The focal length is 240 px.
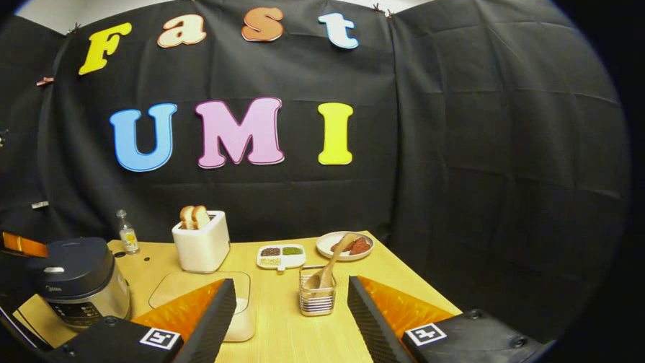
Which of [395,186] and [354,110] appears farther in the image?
[395,186]

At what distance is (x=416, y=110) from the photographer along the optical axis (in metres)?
1.07

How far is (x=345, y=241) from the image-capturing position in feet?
1.58

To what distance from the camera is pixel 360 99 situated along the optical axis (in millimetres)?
1048

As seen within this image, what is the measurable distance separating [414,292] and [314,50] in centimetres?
113.9

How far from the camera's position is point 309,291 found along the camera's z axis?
0.42m

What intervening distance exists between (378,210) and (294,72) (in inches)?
33.66

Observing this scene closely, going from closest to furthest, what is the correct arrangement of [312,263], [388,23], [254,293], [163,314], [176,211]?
[163,314]
[254,293]
[312,263]
[176,211]
[388,23]

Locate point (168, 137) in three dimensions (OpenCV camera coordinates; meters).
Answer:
(-0.602, -0.199, 0.745)

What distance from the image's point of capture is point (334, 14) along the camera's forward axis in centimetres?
93.7

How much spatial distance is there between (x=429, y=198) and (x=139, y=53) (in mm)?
1542

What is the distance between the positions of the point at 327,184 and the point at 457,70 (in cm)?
89.9

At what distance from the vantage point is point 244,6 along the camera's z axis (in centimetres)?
74.8

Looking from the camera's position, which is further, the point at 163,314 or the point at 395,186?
the point at 395,186

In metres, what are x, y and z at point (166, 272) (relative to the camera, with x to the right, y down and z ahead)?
(-0.475, 0.331, 0.543)

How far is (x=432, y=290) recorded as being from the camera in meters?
0.49

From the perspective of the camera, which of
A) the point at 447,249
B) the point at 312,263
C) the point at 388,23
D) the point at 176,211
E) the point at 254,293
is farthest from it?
the point at 388,23

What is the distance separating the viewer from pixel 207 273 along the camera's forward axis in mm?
474

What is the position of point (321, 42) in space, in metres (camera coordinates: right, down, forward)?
(0.021, -0.767, 0.935)

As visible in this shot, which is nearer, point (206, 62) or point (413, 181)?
point (206, 62)

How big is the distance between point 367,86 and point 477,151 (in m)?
0.63

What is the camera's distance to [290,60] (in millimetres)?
893

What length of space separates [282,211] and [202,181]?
366 millimetres
